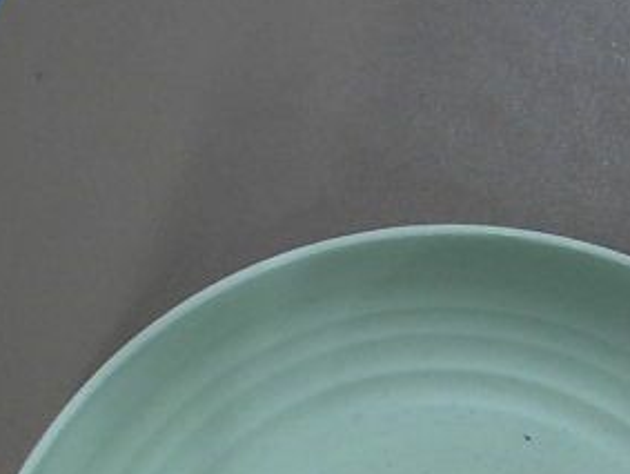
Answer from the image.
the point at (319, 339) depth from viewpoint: 245 mm
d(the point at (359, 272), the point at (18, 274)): 94 mm
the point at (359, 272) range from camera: 239 mm
